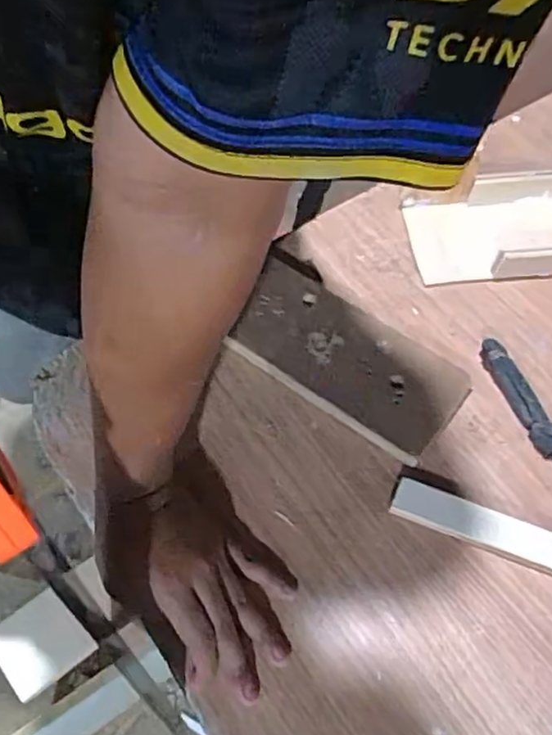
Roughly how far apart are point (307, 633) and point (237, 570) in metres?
0.067

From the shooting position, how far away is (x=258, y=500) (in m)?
0.493

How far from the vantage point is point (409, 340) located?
0.563 meters

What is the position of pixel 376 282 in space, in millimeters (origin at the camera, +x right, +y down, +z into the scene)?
(91, -74, 600)

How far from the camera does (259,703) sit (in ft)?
1.364

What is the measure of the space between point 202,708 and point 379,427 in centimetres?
24.5

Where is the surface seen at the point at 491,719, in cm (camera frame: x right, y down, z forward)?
(14.7, 24.4, 42.0)

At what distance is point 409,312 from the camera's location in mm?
584

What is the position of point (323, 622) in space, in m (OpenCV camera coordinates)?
(0.034, 0.188, 0.444)

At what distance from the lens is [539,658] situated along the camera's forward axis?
1.445ft

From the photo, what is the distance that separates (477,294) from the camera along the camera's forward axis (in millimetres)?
608

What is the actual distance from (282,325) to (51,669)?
32.4cm

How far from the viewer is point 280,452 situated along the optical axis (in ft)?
1.690

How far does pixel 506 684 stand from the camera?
0.432 metres

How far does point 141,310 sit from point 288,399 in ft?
0.815

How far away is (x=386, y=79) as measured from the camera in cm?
22.4

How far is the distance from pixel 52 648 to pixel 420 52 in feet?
1.339
